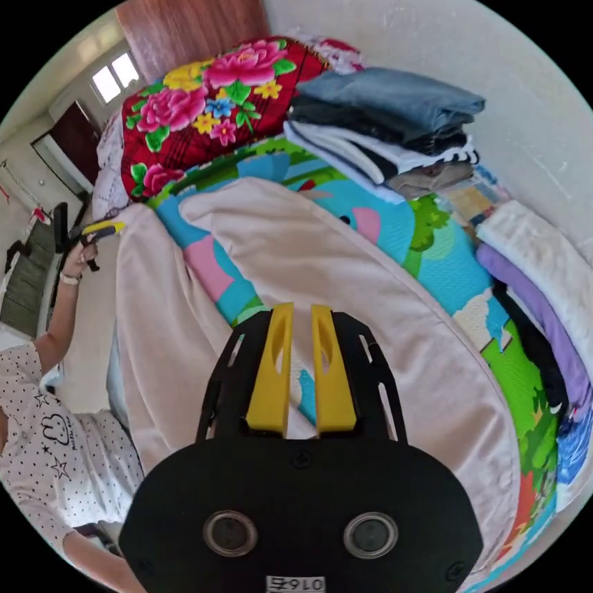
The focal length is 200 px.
Question: I need the actual distance from point <248, 275> to point <198, 149>, not the on-screen one. Measure in m. Leave out the unit.
Answer: 0.528

Question: What distance is point <198, 149> from the camera at (m)? Leave out the unit.
Answer: 0.504

Question: Depth estimate for point <439, 245>, please. Measure in m. Leave out the unit.
Answer: 0.340

Question: closer one? point <266, 206> / point <426, 384>
Answer: point <426, 384>

Question: Estimate depth: point <371, 312>. Measure in m. Leave out the unit.
Answer: 0.300

Question: Along the viewing direction, how far away is point <472, 305> (m)? Leave out the unit.
Answer: 0.282

